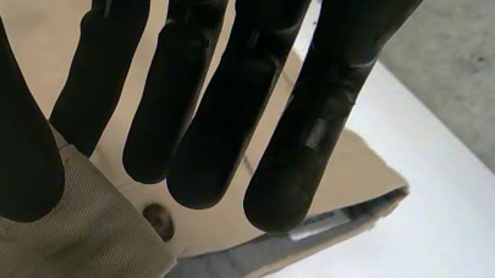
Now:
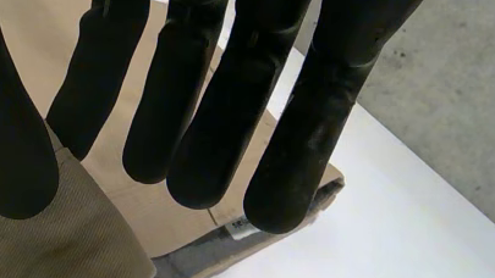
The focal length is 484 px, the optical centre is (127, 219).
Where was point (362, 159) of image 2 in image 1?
[429, 167]
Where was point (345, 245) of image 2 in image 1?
[403, 254]
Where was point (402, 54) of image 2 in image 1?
[480, 58]
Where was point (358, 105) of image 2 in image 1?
[426, 109]
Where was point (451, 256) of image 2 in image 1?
out of view
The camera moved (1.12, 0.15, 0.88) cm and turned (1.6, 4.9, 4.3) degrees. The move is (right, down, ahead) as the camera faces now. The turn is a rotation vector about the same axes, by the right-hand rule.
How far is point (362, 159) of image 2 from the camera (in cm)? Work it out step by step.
Same point in image 1: (429, 167)
Lens distortion: small
Without the rotation = (429, 167) rotated by (-1.6, -4.9, -4.3) degrees = (370, 163)
Shift in x = 370 - 362 = 8 px, too small to triangulate
Depth: about 50.6 cm
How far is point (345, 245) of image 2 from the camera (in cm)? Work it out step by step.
Same point in image 1: (403, 254)
Lens distortion: small
Without the rotation = (403, 254) rotated by (-1.6, -4.9, -4.3) degrees = (353, 247)
Shift in x = 353 - 345 = 8 px, too small to triangulate
Depth: about 35.0 cm
